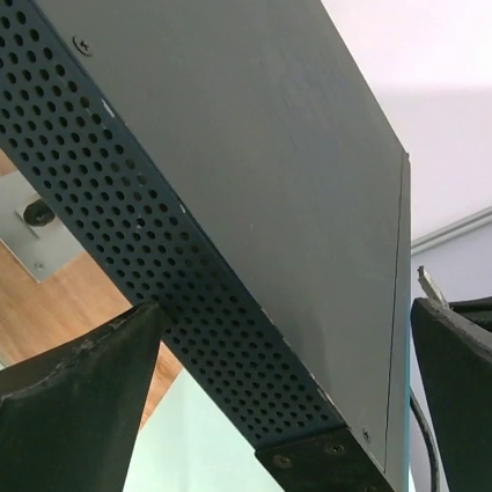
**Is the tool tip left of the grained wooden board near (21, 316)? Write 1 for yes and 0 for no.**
0

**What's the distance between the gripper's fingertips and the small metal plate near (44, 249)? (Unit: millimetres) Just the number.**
345

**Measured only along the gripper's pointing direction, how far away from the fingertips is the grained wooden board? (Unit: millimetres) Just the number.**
116

